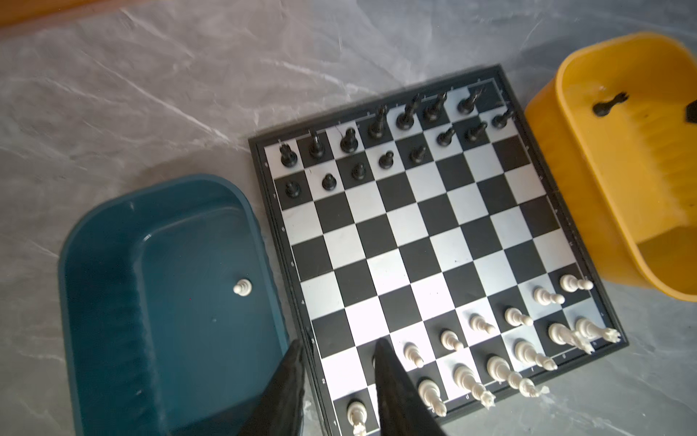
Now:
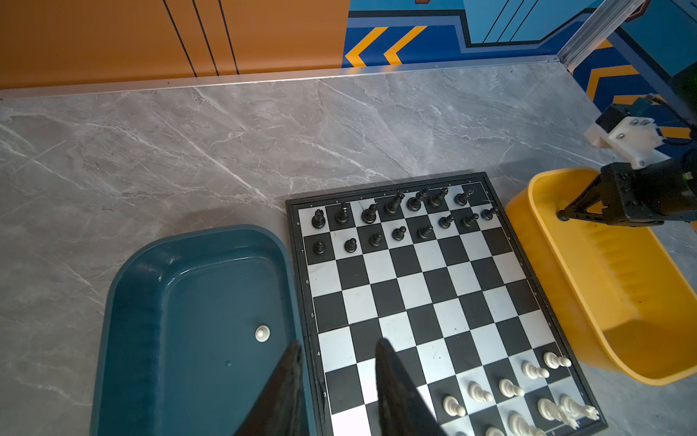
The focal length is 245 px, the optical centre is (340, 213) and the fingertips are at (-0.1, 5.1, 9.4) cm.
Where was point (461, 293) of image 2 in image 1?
[464, 221]
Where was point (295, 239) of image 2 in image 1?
[265, 184]
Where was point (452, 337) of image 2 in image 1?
[452, 270]
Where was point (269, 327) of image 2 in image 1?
[250, 281]
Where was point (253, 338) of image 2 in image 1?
[235, 293]
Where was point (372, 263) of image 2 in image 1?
[356, 199]
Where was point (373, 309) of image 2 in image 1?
[360, 250]
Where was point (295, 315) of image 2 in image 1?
[272, 267]
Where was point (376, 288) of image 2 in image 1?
[362, 227]
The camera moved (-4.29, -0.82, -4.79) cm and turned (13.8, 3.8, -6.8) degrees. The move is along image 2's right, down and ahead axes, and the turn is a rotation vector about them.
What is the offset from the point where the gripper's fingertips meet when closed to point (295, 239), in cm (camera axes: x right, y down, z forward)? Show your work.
Match in image 1: (265, 184)
Lens distortion: small
Corrected for the turn = (265, 184) rotated by (-13.8, -3.8, 6.8) degrees = (248, 233)
Disparity in x = 248 - 295 = -47 px
Pixels from centre = 248 - 340 = -92 px
Depth = (focal length * move right - pixels from centre * move ahead) / disparity = (245 * (-4.29) - (-92) * (-4.79)) / (-47) = (-1051.05 - 440.68) / (-47) = -1491.73 / (-47) = 31.7 cm
Right of the camera: about -5.8 cm
Down from the camera: about 3.2 cm
Offset = (right, down, depth) - fingertips = (-5.8, 3.2, 31.7) - (-0.1, 5.1, 9.4) = (-5.7, -1.9, 22.3) cm
Is that point where the fingertips would close? no
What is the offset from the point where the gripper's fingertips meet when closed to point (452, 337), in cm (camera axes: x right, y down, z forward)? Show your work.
Match in image 1: (452, 270)
Lens distortion: small
Corrected for the turn = (452, 270) rotated by (-13.8, -3.8, 6.8) degrees = (431, 348)
Disparity in x = 431 - 452 = -21 px
Pixels from centre = 431 - 340 = 91 px
Depth = (focal length * move right - pixels from centre * move ahead) / disparity = (245 * (-4.29) - 91 * (-4.79)) / (-21) = (-1051.05 - (-435.89)) / (-21) = -615.16 / (-21) = 29.3 cm
Right of the camera: about 13.5 cm
Down from the camera: about 13.8 cm
Offset = (right, down, depth) - fingertips = (13.5, 13.8, 29.3) - (-0.1, 5.1, 9.4) = (13.6, 8.7, 19.9) cm
Is that point where the fingertips would close? no
